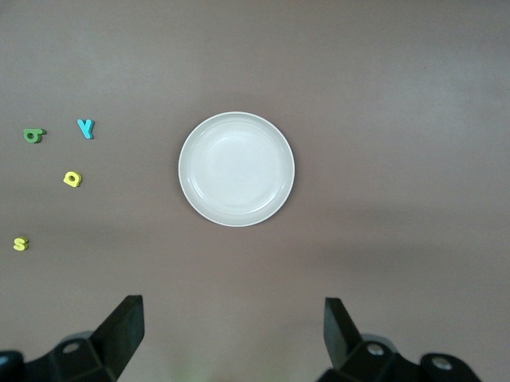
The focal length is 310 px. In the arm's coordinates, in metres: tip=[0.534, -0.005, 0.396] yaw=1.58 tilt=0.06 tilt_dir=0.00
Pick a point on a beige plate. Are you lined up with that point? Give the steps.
Beige plate: at (236, 169)
Where the gripper would land: (248, 185)
Offset right in the picture ≈ -0.022 m
Offset up in the picture ≈ 0.031 m
Picture right, in the arm's axes = (cos(yaw), sin(yaw)) = (cos(1.58), sin(1.58)) = (-0.009, 1.000)
Picture up, in the arm's axes = (-sin(yaw), cos(yaw)) = (-1.000, -0.009)
Move = offset right · picture right + offset up · picture up = -0.022 · (-0.009, 1.000) + 0.031 · (-1.000, -0.009) = (-0.031, -0.022) m
New position = tip + move = (0.534, -0.005) + (-0.031, -0.022) = (0.503, -0.027) m
Distance to move = √((-0.031)² + (-0.022)²) = 0.038 m
Lined up (within 0.02 m)? 0.038 ≥ 0.02, so no
